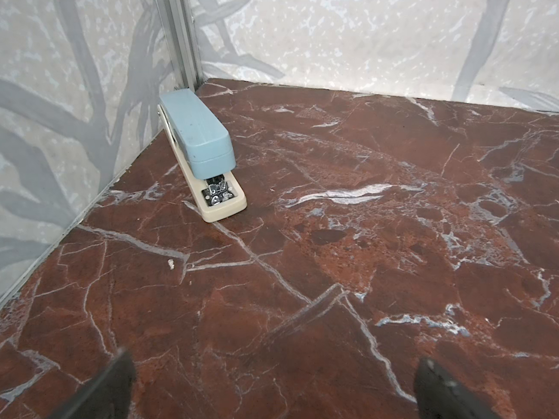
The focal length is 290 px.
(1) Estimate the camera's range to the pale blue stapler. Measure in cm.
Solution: 21.5 cm
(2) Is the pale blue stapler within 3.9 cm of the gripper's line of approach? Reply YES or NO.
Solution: NO
